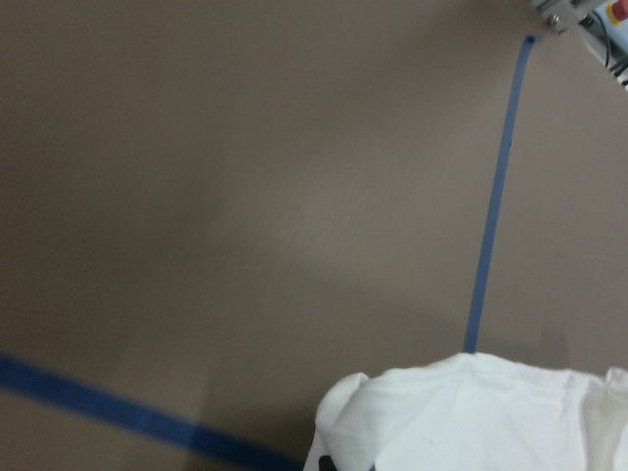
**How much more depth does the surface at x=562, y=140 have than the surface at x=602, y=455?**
0.094 metres

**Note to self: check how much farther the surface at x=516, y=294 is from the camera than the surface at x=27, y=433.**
0.147 metres

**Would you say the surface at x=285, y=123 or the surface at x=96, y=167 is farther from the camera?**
the surface at x=285, y=123

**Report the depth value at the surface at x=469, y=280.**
0.288 metres

